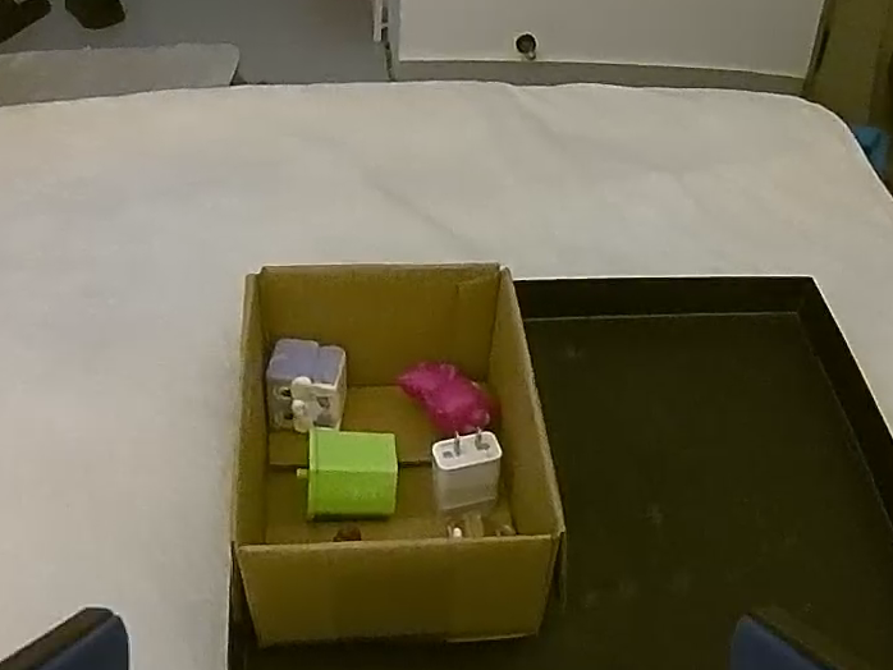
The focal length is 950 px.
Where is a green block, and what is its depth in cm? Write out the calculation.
Position in the image: (355, 469)
Endpoints: (306, 473), (398, 473)
Span in the image = 398 − 306 = 92 px
Physical span ≈ 4.9 cm
Depth = focal length × physical span / span in the image = 950 × 4.9 / 92 = 50.6 cm
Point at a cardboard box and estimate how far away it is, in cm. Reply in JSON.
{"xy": [404, 574], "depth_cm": 42.3}
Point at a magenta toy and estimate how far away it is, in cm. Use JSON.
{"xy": [454, 400], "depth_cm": 55.5}
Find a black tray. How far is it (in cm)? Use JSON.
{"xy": [732, 469], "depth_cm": 57.8}
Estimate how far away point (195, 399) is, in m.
0.611
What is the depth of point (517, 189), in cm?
80.1
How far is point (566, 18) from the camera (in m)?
1.826
